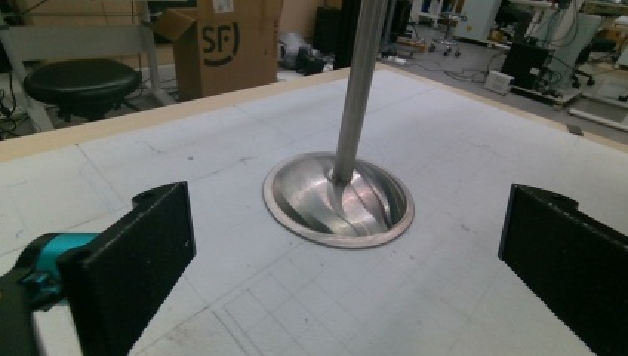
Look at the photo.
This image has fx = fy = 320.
how far is the surface at 498,281 from the surface at 391,163 in real life
around 17.6 centimetres

Which lies at a shorter distance from the camera: the surface at 498,281 or the surface at 391,163?
the surface at 498,281

Depth to the surface at 73,211, please.
around 26.1 centimetres

hey which is further back, the surface at 277,171 or the surface at 137,221
the surface at 277,171

Determine whether the surface at 147,294 or the surface at 516,94 is closer to the camera.
the surface at 147,294

How far is the surface at 137,221 to the surface at 277,171?
around 27.0 centimetres

